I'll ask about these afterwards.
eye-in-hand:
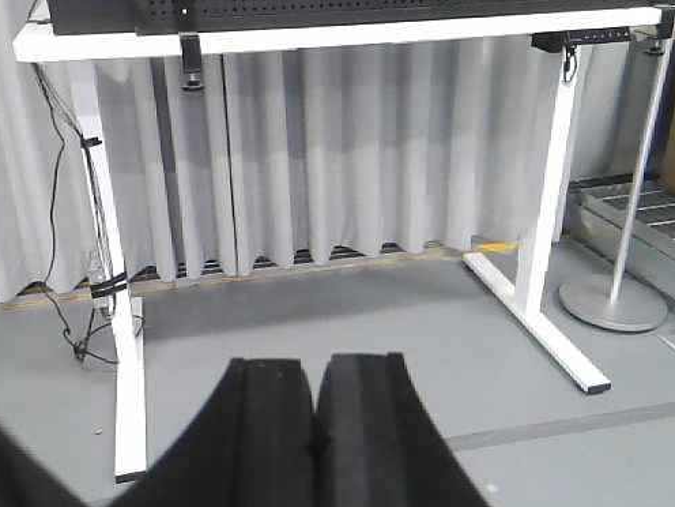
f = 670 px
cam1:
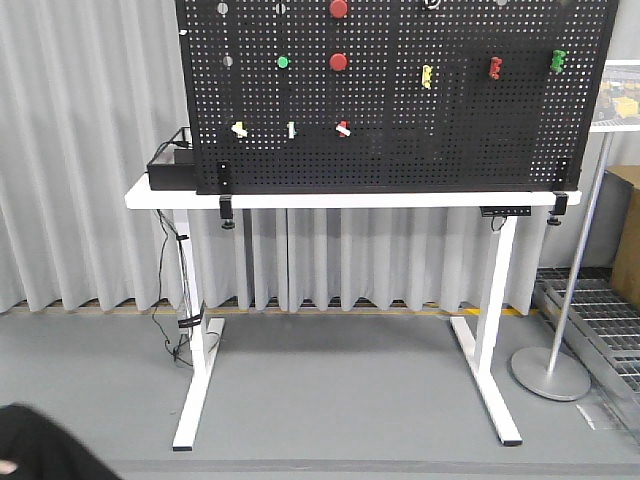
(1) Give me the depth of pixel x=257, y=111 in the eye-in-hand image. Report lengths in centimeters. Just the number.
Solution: 182
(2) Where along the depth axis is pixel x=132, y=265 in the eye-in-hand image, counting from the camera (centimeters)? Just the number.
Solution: 195
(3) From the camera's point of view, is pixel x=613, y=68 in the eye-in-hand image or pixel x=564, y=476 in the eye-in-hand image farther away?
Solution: pixel x=613, y=68 in the eye-in-hand image
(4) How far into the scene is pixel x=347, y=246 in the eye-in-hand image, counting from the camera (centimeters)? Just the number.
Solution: 214
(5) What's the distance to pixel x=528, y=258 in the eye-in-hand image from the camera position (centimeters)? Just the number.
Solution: 178
